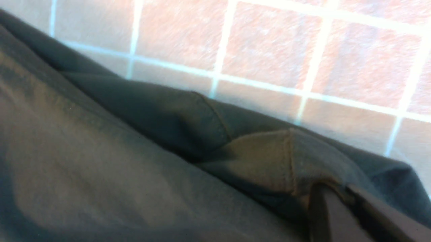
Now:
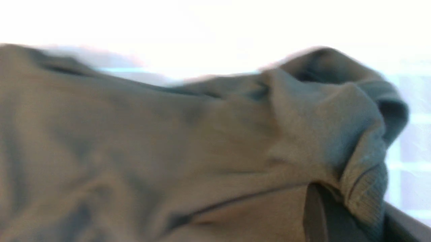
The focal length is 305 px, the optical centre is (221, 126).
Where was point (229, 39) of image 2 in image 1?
out of view
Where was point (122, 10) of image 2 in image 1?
out of view
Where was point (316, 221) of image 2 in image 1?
on the gripper
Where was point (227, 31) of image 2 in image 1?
out of view
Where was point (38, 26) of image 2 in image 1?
out of view
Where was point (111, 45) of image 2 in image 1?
out of view
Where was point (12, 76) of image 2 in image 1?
out of view
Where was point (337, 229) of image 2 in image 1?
on the gripper
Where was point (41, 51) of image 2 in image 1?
out of view
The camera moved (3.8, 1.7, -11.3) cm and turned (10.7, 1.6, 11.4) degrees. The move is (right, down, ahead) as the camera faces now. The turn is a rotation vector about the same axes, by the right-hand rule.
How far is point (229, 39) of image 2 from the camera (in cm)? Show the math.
Match in image 1: out of view, so can't triangulate
Depth ≈ 26.2 cm
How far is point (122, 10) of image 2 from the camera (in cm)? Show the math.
Match in image 1: out of view, so can't triangulate
Depth ≈ 26.6 cm
